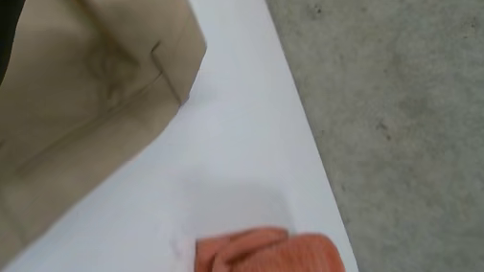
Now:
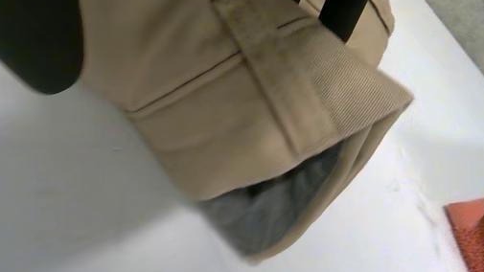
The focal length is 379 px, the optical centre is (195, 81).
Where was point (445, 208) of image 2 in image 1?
[196, 240]
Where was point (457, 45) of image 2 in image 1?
[293, 87]
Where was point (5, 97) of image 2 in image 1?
out of view
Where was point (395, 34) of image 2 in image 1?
[226, 80]
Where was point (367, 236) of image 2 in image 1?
[108, 267]
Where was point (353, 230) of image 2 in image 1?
[96, 263]
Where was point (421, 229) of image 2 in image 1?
[164, 260]
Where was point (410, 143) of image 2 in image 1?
[190, 186]
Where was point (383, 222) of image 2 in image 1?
[130, 256]
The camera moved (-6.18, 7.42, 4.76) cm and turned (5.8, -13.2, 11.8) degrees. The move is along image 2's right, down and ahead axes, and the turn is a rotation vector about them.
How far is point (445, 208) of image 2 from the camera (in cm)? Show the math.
In image 1: (196, 240)
Lens distortion: small
Without the rotation = (196, 240) rotated by (-5.8, 13.2, -11.8) degrees = (327, 281)
Shift in x = 327 - 445 = -118 px
Pixels from centre = 327 - 195 = 132 px
Depth = (focal length * move right - pixels from centre * move ahead) / shift = (379 * (-6.18) - 132 * 4.76) / (-118) = (-2342.22 - 628.32) / (-118) = -2970.54 / (-118) = 25.2 cm
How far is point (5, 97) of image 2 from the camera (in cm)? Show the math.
In image 1: out of view, so can't triangulate
Depth: about 13.9 cm
